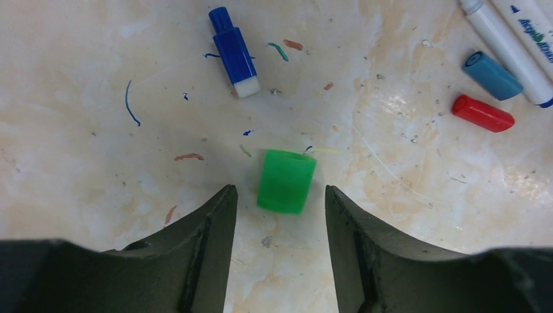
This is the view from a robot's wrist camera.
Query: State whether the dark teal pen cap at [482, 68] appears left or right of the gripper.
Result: Right
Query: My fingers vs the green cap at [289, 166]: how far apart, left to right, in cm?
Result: 0.4 cm right
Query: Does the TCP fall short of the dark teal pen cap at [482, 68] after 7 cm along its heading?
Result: No
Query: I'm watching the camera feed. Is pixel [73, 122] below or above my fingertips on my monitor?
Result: Above
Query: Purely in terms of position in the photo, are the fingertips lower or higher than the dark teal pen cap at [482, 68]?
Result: Lower
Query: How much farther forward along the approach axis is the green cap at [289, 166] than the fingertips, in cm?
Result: 0.5 cm
